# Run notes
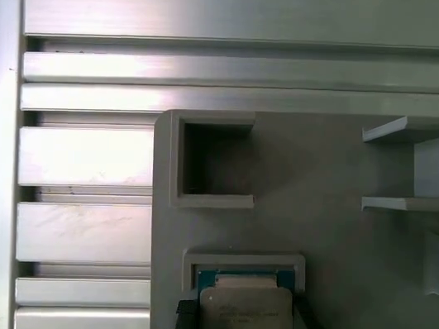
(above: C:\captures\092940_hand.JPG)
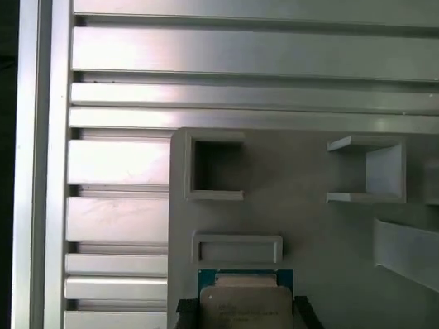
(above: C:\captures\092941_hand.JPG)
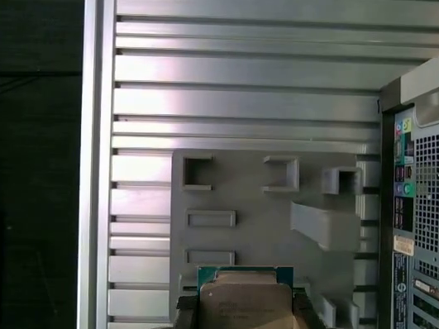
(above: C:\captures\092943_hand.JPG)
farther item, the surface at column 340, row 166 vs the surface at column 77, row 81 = surface at column 77, row 81
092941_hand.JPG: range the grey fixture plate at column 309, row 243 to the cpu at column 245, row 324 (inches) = 4
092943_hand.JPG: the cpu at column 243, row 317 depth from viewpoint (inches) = 6
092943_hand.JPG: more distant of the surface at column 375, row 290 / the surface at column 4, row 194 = surface at column 4, row 194
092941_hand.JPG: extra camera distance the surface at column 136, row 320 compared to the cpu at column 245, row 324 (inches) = 3
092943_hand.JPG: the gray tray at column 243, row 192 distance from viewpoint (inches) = 15
